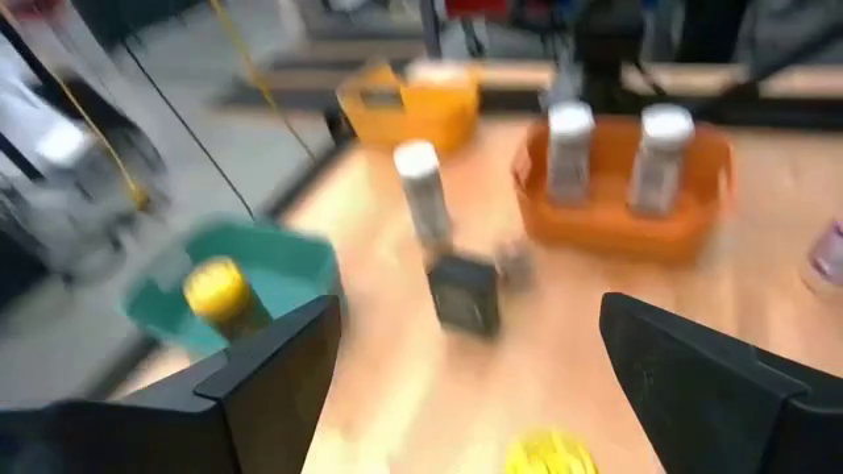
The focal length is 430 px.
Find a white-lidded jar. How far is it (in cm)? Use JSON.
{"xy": [665, 119], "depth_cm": 42.5}
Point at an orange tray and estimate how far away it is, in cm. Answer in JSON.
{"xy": [598, 225], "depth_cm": 42.1}
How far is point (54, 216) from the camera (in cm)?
240.0
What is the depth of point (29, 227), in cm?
235.5
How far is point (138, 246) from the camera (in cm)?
207.3
